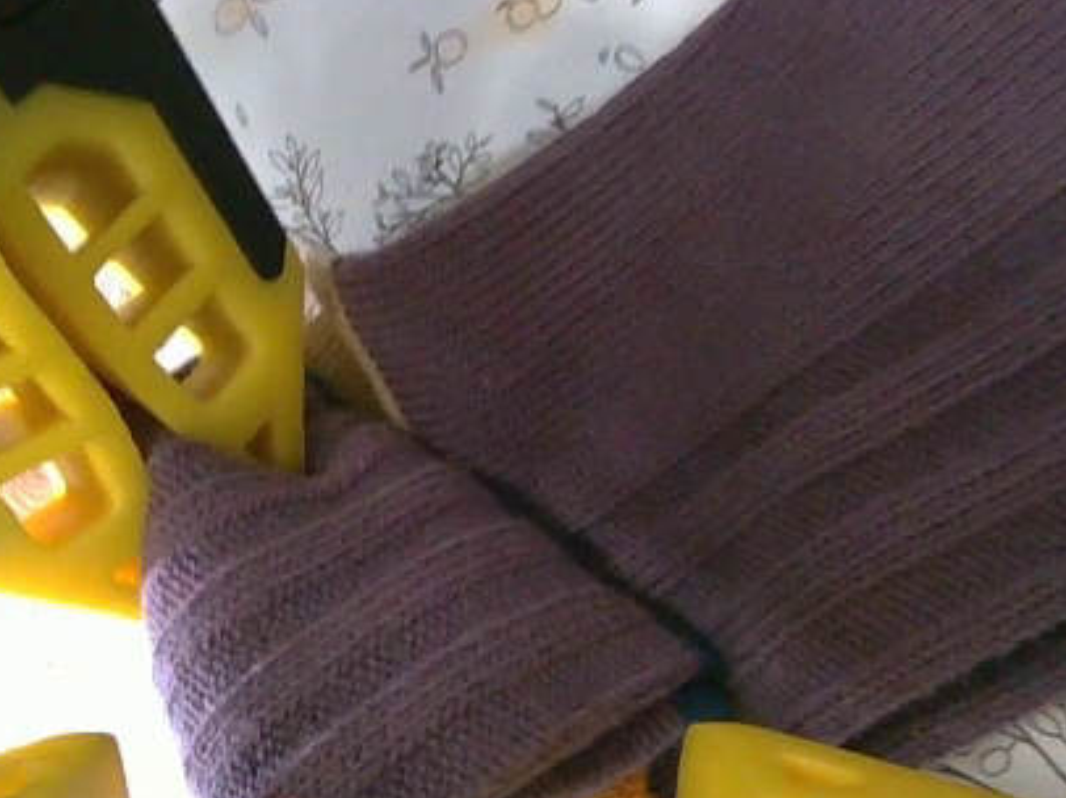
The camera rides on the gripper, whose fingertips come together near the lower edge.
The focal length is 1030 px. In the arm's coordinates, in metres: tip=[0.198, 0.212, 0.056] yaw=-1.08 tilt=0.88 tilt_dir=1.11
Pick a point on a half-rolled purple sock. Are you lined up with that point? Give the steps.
Half-rolled purple sock: pixel (408, 623)
Where the gripper would land, going straight down: (404, 778)
Offset right in the image ≈ -0.001 m
Offset up in the image ≈ 0.014 m
Image right, in the arm's axes = (cos(yaw), sin(yaw)) = (cos(-1.08), sin(-1.08)) = (0.471, -0.882)
Image up, in the arm's axes = (-sin(yaw), cos(yaw)) = (0.882, 0.471)
Move = offset right × image right + offset up × image up = -0.001 × (0.471, -0.882) + 0.014 × (0.882, 0.471) = (0.012, 0.007) m
New position = tip + move = (0.198, 0.212) + (0.012, 0.007) = (0.210, 0.219) m
Length of the move = √(0.012² + 0.007²) = 0.014 m
Lined up (within 0.02 m)? 0.014 < 0.02, so yes
